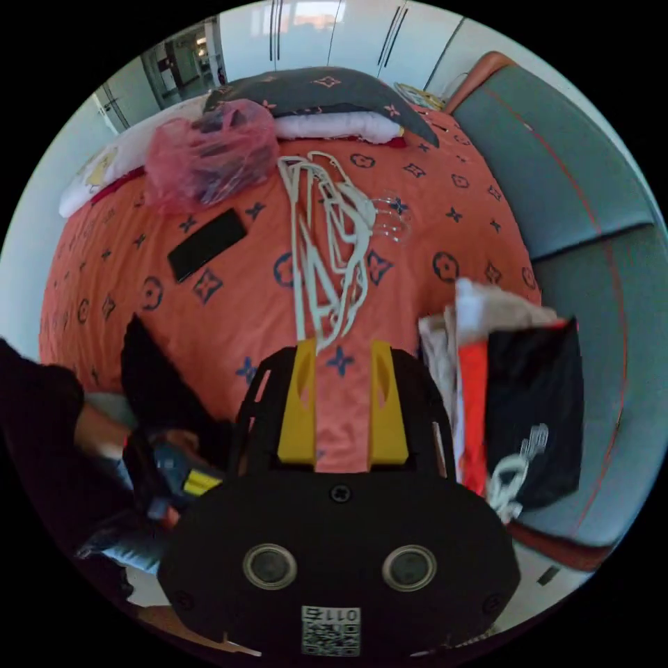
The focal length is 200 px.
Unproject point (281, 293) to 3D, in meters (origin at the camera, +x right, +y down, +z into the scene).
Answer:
(-0.098, -0.083, 0.338)

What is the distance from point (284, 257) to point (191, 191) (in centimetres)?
27.0

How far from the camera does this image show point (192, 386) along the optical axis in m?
0.311

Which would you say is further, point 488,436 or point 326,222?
point 326,222

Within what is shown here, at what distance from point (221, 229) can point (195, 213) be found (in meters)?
0.104

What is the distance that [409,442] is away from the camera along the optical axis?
63mm

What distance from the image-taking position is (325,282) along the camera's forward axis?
33.9 cm

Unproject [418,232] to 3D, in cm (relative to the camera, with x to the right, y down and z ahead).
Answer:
(18.5, -24.0, 37.6)

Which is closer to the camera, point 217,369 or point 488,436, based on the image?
point 488,436

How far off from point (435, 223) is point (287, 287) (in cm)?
38.2

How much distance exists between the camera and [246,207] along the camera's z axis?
0.341 metres

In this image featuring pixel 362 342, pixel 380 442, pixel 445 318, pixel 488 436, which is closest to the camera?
pixel 380 442

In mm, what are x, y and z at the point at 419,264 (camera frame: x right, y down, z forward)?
(174, -159, 368)

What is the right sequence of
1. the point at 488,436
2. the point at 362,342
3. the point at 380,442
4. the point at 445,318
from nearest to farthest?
the point at 380,442, the point at 488,436, the point at 445,318, the point at 362,342

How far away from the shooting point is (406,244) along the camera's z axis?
0.368 meters

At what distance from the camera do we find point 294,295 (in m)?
0.339

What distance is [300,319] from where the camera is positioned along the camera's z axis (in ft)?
1.090

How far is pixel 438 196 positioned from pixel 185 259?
635 millimetres

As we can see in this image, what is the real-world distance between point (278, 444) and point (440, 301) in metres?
0.403

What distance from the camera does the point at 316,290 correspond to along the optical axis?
342 mm

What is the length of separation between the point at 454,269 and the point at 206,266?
1.748 ft

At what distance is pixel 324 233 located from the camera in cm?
34.7
